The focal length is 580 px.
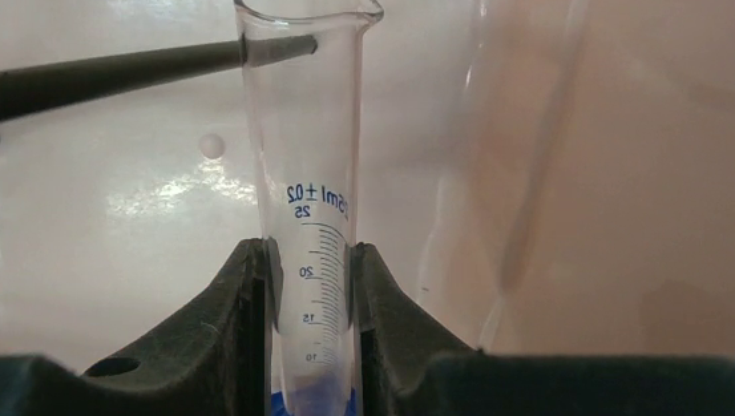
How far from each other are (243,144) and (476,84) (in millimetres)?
74

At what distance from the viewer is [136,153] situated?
184mm

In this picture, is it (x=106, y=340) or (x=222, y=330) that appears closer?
(x=222, y=330)

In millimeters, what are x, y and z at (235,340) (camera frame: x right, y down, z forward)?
(-20, 20, 86)

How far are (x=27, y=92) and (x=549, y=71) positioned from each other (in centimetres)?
14.0

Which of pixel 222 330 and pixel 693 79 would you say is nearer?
pixel 222 330

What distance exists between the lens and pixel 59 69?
0.07 metres

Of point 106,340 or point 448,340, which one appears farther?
point 106,340

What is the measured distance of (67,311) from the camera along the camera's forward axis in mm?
208

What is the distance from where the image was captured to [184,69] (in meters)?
0.09

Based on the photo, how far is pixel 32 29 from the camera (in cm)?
16.7

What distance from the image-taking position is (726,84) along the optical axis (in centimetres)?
17.2

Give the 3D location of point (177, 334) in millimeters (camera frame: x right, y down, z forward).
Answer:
(-28, 19, 85)

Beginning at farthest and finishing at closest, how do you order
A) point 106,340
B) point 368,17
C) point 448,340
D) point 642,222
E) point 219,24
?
point 106,340, point 642,222, point 219,24, point 368,17, point 448,340

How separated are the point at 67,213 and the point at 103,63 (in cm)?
13.7

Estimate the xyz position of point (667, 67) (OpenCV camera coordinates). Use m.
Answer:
(0.087, -0.041, 0.170)

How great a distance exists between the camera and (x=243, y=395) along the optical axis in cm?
8.4

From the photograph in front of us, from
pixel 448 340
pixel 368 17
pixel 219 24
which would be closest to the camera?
pixel 448 340

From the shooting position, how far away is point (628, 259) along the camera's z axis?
192 millimetres

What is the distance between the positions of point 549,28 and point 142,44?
0.390 feet

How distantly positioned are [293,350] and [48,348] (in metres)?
0.13

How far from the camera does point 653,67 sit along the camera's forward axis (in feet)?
0.56
